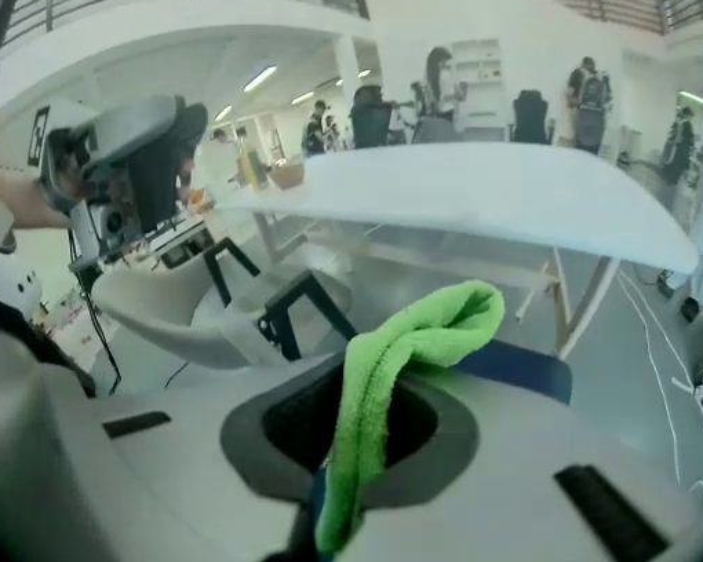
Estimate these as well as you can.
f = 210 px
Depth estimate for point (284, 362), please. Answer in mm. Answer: 390 millimeters
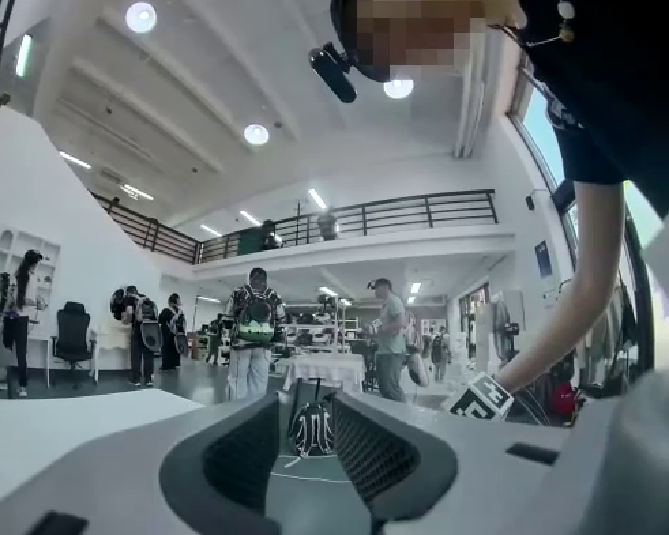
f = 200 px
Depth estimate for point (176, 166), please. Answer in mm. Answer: 4140 millimeters
